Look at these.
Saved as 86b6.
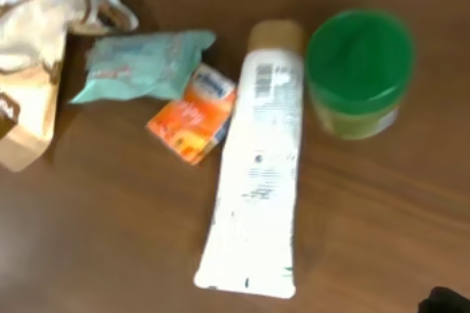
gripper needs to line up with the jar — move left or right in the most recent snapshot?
right
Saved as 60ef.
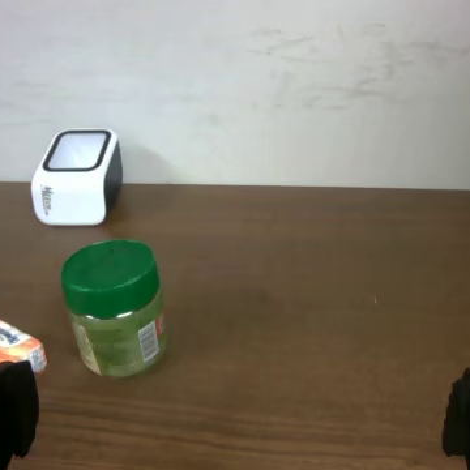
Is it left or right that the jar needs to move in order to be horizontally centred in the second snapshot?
right
